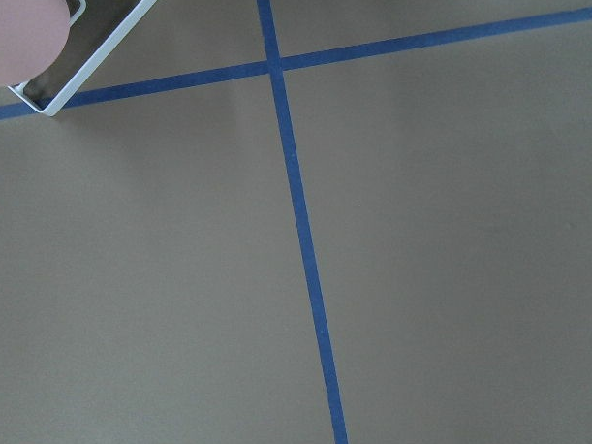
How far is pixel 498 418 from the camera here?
1.173 ft

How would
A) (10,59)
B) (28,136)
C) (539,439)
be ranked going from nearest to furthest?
1. (10,59)
2. (28,136)
3. (539,439)

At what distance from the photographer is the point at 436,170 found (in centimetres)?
34.8

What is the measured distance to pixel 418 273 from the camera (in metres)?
0.351

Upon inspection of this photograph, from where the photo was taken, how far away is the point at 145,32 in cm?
33.6

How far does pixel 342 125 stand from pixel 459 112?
3.59 inches

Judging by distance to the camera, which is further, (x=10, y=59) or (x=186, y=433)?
(x=186, y=433)

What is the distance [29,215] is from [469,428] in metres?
0.378

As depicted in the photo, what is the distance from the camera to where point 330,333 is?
1.148ft

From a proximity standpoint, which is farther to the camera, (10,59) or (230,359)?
(230,359)

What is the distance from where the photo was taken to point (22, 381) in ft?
1.124

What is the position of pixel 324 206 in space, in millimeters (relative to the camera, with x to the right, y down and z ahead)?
(22, -12, 346)

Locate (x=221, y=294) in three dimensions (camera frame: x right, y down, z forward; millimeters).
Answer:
(-57, 55, 346)

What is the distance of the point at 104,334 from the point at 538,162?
360mm

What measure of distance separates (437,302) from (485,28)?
0.215 m

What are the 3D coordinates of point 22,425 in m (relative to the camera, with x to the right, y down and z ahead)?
(-0.209, 0.156, 0.344)

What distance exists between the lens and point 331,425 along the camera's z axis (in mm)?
353

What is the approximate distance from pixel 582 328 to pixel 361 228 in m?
0.196

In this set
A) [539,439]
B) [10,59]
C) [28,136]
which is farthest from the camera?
[539,439]

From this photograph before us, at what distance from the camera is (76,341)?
34.3 cm

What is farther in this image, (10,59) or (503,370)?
(503,370)

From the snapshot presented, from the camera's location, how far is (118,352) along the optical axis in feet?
1.130

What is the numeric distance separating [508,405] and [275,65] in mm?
323
